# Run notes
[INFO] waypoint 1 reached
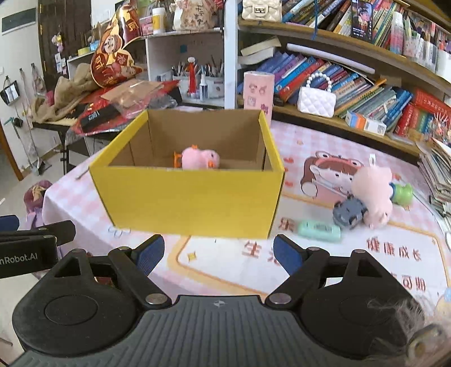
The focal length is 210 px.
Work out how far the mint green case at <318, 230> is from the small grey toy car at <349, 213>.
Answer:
5.8 centimeters
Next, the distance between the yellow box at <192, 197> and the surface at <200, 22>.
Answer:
65.2 centimeters
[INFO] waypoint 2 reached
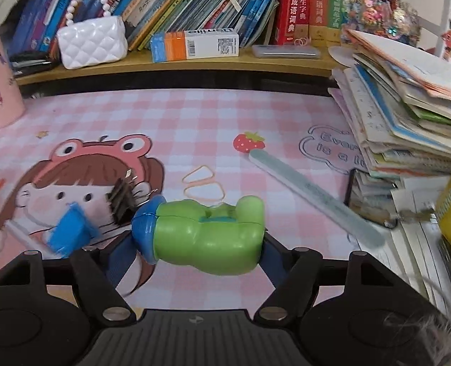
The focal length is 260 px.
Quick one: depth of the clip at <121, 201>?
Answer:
22.9 centimeters
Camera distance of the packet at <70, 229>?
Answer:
19.4 centimeters
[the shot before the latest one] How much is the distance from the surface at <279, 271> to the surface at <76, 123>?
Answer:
82.5 centimeters
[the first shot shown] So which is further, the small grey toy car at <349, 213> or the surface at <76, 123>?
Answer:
the surface at <76, 123>
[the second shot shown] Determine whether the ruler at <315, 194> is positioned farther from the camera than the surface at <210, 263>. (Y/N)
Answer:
Y
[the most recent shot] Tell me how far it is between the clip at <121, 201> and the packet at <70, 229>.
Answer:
5.4 centimeters
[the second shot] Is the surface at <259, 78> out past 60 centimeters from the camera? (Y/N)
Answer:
N
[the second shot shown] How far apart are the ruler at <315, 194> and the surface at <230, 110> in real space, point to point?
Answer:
17.7 centimeters
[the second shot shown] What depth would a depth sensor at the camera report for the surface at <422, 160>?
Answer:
23.8 centimeters
